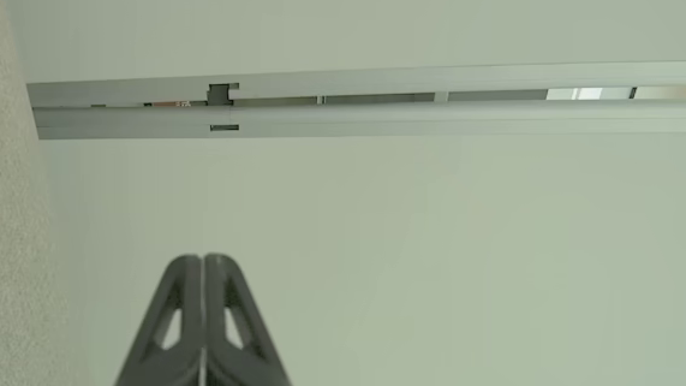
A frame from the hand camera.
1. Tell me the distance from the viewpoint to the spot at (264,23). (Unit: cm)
66
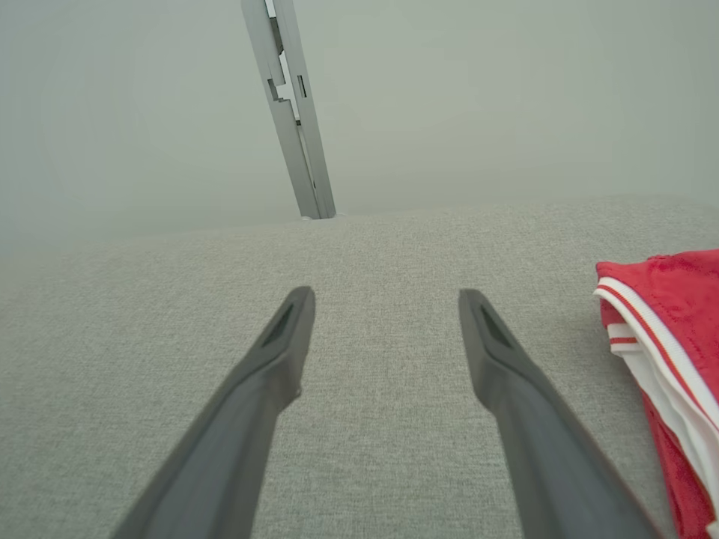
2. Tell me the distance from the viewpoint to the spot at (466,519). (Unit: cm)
16
